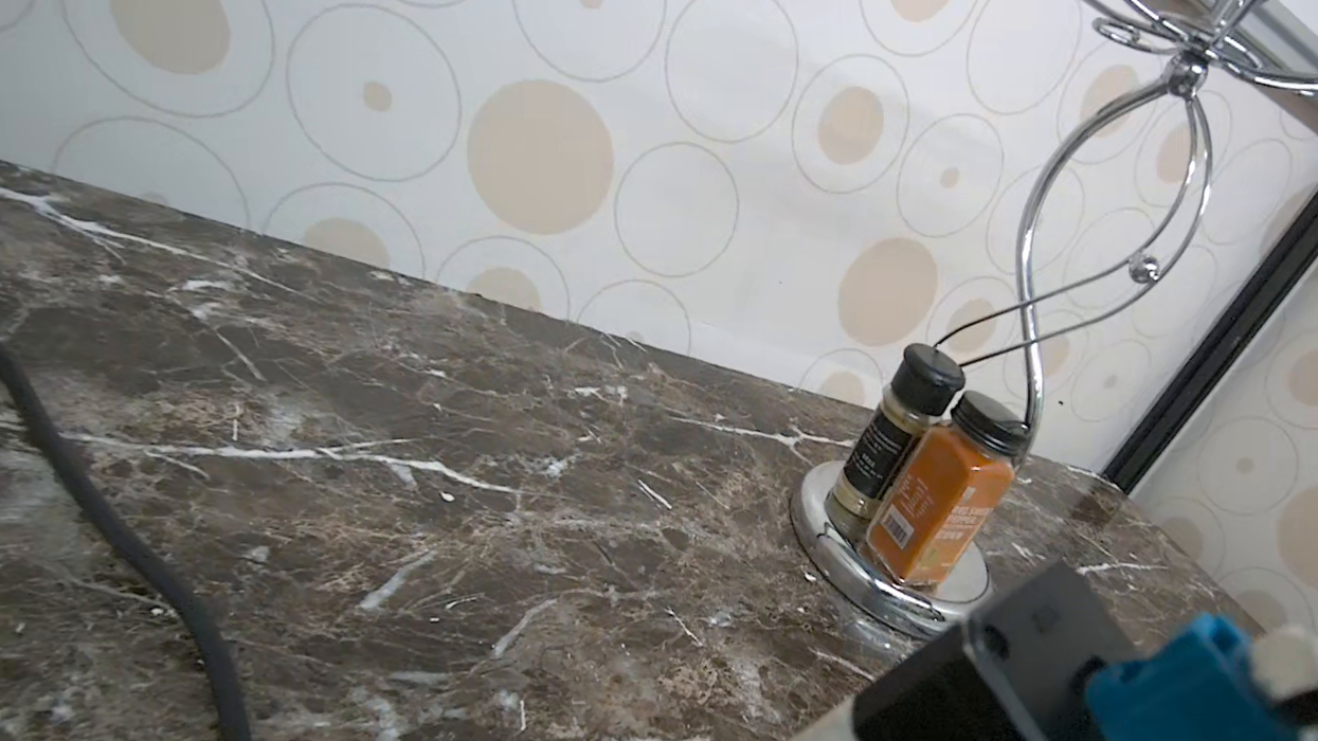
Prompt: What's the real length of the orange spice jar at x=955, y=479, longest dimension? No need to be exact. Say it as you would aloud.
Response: Eleven centimetres

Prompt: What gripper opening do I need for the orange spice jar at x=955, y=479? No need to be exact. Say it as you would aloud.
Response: Five centimetres

